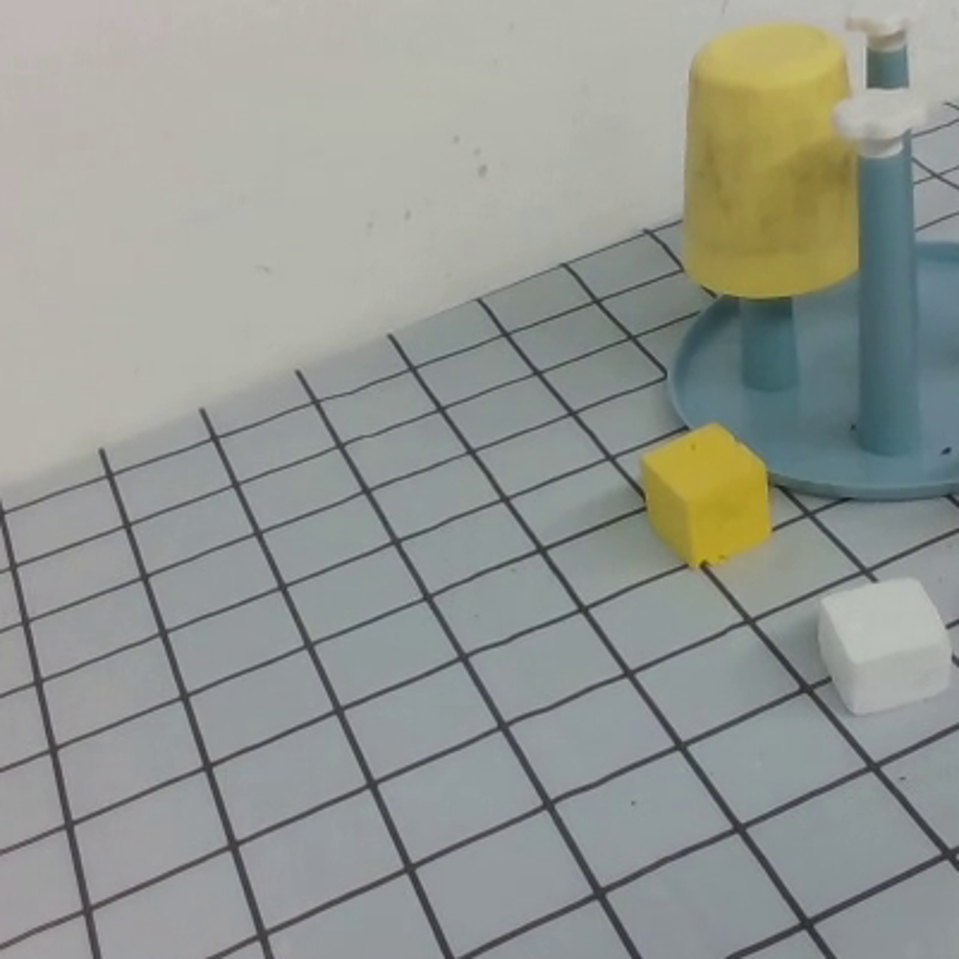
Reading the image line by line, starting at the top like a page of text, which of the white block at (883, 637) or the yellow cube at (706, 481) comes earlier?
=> The yellow cube.
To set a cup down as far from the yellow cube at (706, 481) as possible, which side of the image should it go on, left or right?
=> Left.
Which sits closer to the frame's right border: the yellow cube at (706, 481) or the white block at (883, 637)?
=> The white block.
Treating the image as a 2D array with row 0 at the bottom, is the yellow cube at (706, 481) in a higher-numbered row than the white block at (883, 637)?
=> Yes.
